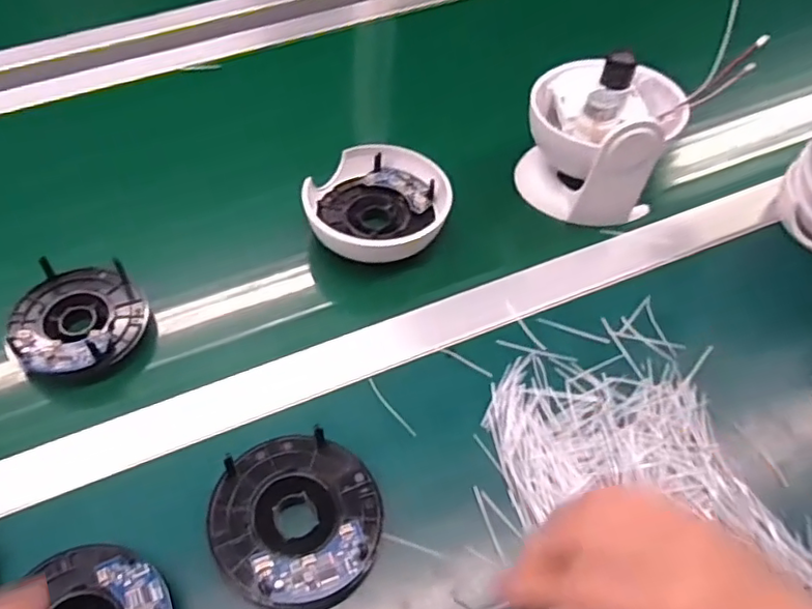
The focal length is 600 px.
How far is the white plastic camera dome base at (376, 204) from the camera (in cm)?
50.1
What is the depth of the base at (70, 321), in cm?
46.2
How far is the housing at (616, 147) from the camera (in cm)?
50.1
